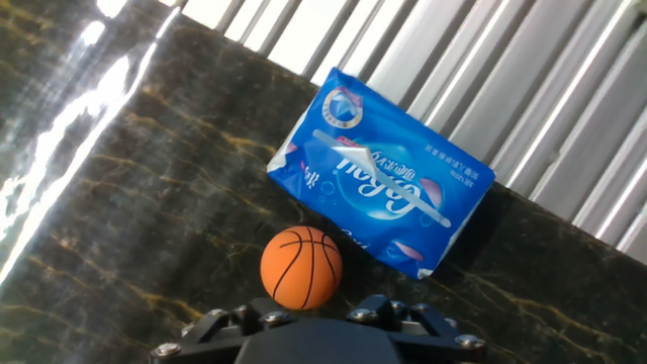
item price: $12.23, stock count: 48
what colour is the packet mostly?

mostly blue

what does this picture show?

a small toy basketball and a plastic-wrapped packet sit on a dark marbled surface in front of a gripper.

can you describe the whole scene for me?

a shiny dark surface with golden veins holds a little orange basketball and a blue plastic packet with white lettering. a ridged, pale metallic-looking panel runs along the top right, and bright light reflects off the surface on the left. part of a black gripper shows at the bottom edge.

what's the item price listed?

$12.23

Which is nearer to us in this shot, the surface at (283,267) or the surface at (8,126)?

surface at (283,267)

